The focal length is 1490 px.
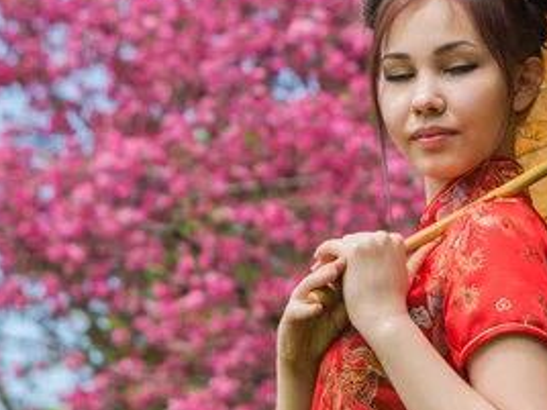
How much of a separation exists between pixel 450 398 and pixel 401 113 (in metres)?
0.46

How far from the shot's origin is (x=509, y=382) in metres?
1.83

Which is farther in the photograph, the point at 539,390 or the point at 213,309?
the point at 213,309

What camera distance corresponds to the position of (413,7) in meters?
2.10

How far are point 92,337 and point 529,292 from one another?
19.0 ft

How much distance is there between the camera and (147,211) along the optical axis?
6.93 metres

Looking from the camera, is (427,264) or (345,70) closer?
(427,264)

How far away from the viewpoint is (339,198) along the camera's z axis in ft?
21.0

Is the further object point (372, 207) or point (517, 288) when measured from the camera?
point (372, 207)

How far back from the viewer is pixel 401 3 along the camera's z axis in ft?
6.95

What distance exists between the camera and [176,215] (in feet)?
22.6

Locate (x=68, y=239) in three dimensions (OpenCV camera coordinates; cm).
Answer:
(-94, 16, 696)

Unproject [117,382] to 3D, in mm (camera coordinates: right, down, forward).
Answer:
(-722, 823, 6999)

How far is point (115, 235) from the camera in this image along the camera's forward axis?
685cm

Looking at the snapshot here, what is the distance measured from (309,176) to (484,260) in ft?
15.7

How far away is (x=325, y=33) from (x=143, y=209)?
1.18 meters

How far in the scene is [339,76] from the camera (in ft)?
23.5

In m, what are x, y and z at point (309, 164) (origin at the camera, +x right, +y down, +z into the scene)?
(0.16, -0.18, 6.68)

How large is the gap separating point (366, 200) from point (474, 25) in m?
4.42

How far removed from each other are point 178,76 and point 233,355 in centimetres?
169

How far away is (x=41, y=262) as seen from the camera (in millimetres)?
7273
